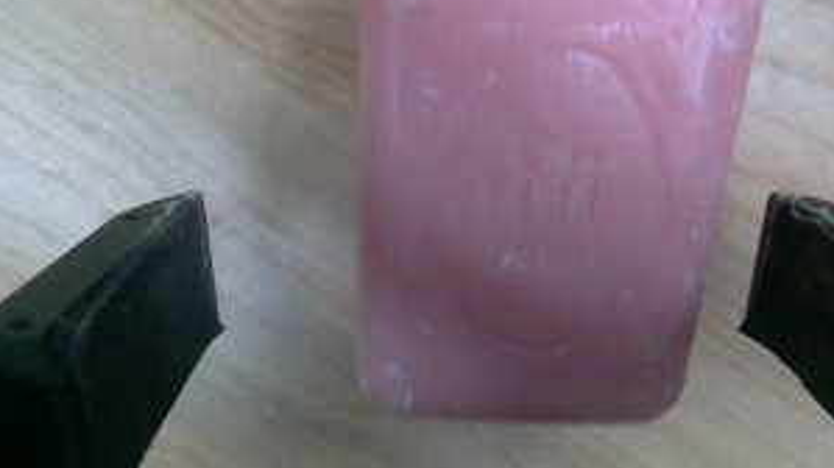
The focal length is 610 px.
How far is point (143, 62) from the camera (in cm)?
9.9
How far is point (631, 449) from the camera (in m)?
0.123
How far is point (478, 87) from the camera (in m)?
0.071
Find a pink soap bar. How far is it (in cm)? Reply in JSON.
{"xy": [562, 12], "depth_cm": 6.9}
